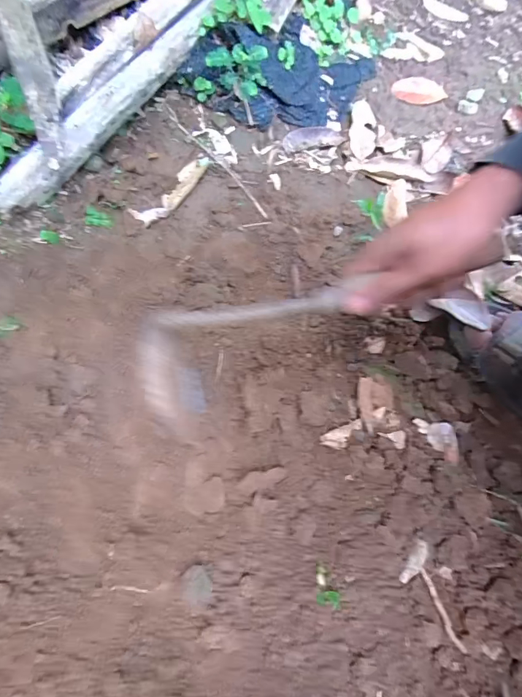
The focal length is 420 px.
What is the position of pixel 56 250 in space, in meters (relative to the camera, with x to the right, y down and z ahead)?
(-0.260, -0.124, 0.493)

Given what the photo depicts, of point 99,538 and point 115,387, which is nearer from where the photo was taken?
point 99,538

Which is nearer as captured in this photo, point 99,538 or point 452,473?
point 99,538

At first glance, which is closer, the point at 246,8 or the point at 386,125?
the point at 246,8

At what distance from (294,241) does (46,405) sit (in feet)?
1.308

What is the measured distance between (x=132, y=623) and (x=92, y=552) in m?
0.075

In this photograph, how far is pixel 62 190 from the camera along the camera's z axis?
518mm

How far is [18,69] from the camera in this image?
443 mm

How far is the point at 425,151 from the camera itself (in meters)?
0.712

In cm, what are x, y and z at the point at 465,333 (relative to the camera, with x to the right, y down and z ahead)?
(24.9, -2.2, 55.2)

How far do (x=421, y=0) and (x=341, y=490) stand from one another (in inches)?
37.74

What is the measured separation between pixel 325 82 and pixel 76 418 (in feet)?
2.194

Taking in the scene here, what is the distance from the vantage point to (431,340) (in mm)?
562

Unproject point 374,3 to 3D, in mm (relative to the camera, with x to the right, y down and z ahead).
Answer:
(206, -642, 761)

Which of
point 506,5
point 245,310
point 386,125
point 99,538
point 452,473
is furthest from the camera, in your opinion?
point 506,5

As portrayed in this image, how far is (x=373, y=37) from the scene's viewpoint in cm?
75.7

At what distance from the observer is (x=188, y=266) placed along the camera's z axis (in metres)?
0.564

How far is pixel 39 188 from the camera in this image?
0.479 m

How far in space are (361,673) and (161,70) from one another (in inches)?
28.99

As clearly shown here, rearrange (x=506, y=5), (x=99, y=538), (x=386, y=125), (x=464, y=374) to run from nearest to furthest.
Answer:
1. (x=99, y=538)
2. (x=464, y=374)
3. (x=386, y=125)
4. (x=506, y=5)

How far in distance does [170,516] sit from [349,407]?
0.773ft

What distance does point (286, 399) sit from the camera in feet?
1.647

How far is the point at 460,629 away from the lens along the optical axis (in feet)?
1.463
